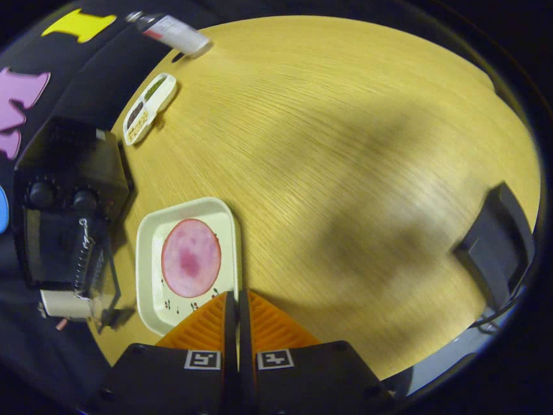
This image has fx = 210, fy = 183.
(1) Of the two, the narrow white dish near 149,108 and the tray near 149,261, which is closest to the camera?
Solution: tray
(2) Of the two, the wooden table near 333,153 and the point at 263,123, which is closest to the camera?
Solution: wooden table near 333,153
(3) Of the two, the point at 282,104 and the point at 131,250, which is closest to the camera?
Solution: point at 282,104
(4) Of the two, the point at 333,191 and the point at 97,134, which is closest to the camera?
Solution: point at 333,191
(5) Of the two, the point at 273,230 and the point at 203,75, which is closest to the camera?
Solution: point at 273,230
